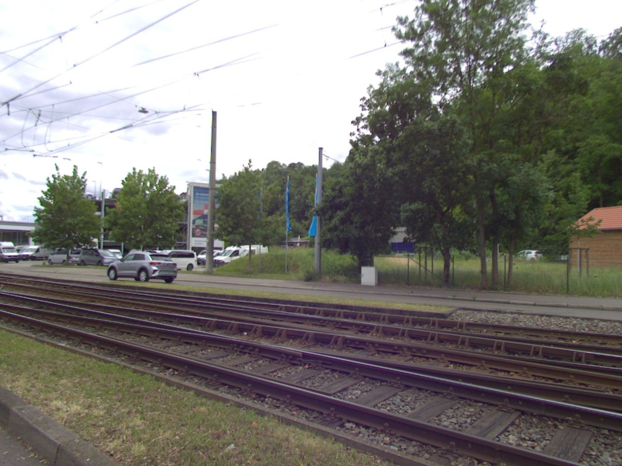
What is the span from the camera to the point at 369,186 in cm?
2013

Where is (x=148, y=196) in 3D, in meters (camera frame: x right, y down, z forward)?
(-13.85, -3.06, 38.41)

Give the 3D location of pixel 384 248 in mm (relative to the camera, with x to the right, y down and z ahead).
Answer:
(3995, 843, 24818)

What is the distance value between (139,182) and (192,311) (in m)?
28.3

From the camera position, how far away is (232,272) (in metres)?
35.4

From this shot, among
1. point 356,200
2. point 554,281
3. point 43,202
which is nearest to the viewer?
point 554,281

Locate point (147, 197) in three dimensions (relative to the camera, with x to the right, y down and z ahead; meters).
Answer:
(-13.46, -2.86, 37.11)

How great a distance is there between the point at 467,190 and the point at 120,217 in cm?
2670

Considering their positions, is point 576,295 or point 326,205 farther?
point 326,205

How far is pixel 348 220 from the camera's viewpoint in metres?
25.6

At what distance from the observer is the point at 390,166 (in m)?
20.9

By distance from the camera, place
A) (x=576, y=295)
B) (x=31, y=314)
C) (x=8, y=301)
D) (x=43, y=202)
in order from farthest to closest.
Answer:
(x=43, y=202), (x=576, y=295), (x=8, y=301), (x=31, y=314)

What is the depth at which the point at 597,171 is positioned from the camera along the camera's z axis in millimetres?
56139

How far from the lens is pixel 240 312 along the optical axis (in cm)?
1152

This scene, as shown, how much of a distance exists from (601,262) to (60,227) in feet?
148

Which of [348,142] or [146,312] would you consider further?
[348,142]

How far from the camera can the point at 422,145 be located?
58.1ft

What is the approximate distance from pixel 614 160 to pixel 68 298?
57.8 m

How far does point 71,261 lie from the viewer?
4917 centimetres

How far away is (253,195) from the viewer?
31163 mm

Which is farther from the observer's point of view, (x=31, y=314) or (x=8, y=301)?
(x=8, y=301)

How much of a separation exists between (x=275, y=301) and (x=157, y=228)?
2474 centimetres

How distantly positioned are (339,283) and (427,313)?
14026mm
